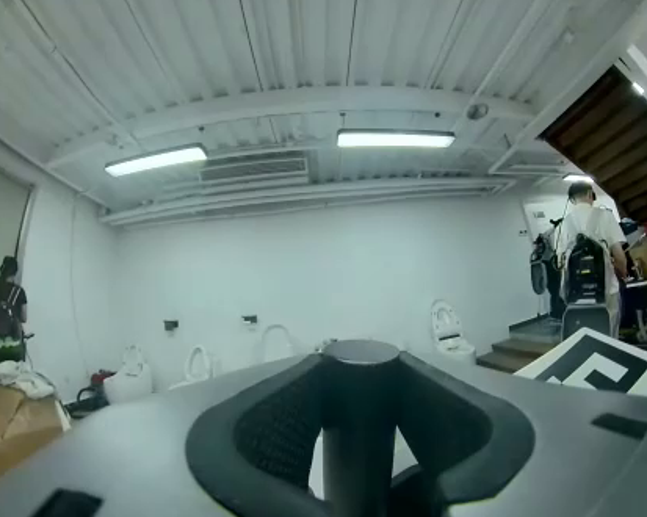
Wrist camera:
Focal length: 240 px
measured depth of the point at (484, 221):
3668 mm
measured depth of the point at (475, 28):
1230 mm
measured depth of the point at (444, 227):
3655 mm
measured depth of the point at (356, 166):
3441 mm
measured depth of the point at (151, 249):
3664 mm
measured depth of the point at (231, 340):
3385 mm
